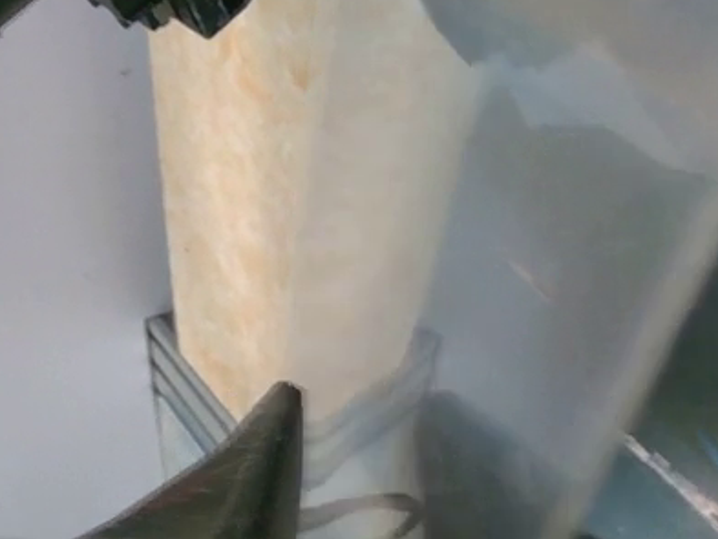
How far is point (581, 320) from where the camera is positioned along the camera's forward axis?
9.75 inches

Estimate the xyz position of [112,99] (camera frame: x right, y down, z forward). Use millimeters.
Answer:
(-177, -122, 571)

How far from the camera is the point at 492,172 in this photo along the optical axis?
266 mm

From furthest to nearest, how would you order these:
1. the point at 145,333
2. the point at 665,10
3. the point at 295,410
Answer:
1. the point at 145,333
2. the point at 665,10
3. the point at 295,410

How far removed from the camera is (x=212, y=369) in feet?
1.856

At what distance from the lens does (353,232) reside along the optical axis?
0.353 metres

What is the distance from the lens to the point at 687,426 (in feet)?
0.733

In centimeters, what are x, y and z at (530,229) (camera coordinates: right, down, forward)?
(5.6, -1.3, 25.7)

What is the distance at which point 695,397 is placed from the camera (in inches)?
8.64

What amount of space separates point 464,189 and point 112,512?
592 millimetres

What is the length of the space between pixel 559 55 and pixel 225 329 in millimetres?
345

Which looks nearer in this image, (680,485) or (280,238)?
(680,485)

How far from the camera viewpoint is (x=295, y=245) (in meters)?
0.407

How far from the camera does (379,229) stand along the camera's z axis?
33.5 cm

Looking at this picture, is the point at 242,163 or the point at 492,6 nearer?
the point at 492,6

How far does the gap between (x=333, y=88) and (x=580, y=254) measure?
144mm

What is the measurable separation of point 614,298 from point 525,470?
3.36 inches

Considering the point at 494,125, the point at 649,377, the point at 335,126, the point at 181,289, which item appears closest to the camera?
the point at 649,377

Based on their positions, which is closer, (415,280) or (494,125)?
(494,125)

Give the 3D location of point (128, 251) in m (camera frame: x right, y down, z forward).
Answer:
(-0.184, -0.014, 0.636)

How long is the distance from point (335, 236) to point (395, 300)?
5.1 cm

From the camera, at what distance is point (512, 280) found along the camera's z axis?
271 millimetres

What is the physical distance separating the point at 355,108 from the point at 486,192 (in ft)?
0.274
